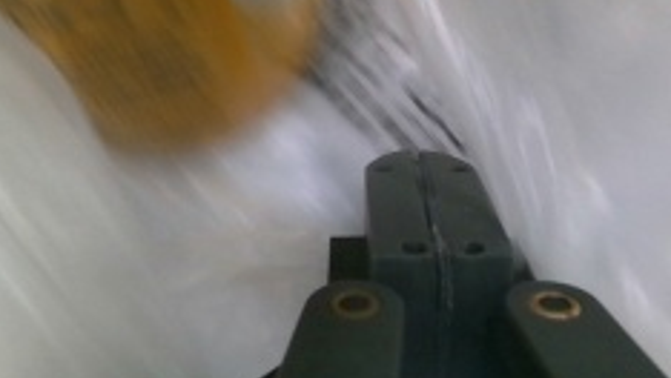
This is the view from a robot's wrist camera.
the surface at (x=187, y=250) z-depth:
10.9 centimeters
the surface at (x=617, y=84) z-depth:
12.3 centimeters
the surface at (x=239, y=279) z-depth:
10.9 centimeters
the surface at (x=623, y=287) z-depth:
11.7 centimeters
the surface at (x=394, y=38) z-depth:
12.0 centimeters
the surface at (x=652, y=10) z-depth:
12.7 centimeters
